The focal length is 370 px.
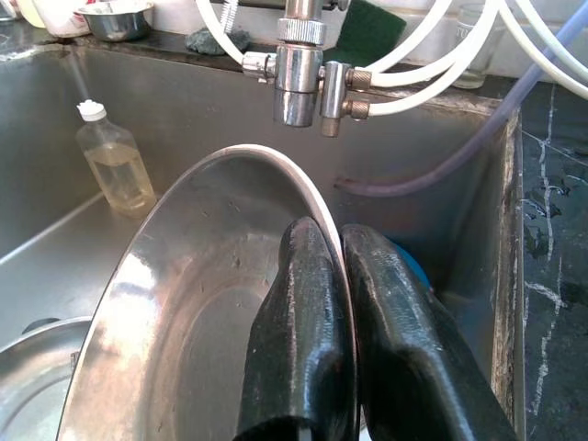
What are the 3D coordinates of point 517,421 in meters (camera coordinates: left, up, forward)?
(-0.071, -0.065, 0.113)

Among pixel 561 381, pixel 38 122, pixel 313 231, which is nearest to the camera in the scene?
pixel 313 231

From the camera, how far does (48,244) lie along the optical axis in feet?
1.641

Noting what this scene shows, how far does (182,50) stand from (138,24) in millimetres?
77

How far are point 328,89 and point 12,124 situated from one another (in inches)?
17.13

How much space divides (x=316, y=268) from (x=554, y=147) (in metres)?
0.237

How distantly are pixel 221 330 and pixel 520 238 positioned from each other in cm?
14.9

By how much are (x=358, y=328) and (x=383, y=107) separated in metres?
0.146

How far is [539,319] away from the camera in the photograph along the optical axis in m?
0.139

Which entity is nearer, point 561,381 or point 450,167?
point 561,381

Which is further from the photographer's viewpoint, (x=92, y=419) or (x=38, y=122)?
(x=38, y=122)

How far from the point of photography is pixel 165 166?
1.728ft

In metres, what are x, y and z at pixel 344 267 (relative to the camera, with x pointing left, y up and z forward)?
(-0.012, -0.012, 0.079)

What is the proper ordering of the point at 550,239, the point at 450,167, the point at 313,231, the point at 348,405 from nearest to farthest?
the point at 348,405
the point at 313,231
the point at 550,239
the point at 450,167

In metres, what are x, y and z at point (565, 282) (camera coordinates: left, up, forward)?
(-0.115, -0.029, 0.151)

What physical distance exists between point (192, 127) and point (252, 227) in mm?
323

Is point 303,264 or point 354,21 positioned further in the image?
point 354,21

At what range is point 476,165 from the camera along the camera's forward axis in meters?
0.310

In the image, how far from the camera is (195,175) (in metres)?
0.177

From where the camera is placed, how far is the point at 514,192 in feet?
0.667

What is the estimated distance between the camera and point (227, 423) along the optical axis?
0.148m

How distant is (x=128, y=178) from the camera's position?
1.636 feet

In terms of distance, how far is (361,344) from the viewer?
67mm
